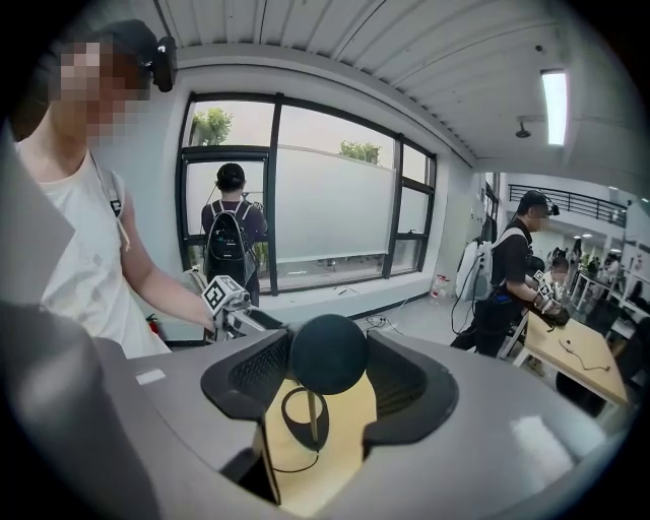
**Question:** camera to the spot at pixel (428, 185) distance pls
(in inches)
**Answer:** 86.5

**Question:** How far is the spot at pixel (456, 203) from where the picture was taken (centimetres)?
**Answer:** 194.3

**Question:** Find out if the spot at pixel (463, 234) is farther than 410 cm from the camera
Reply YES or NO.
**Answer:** NO

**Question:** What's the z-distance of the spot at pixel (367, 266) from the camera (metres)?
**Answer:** 2.260

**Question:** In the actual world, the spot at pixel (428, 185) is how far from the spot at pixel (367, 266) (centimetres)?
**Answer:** 175.8

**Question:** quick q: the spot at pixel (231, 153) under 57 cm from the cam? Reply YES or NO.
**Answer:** NO

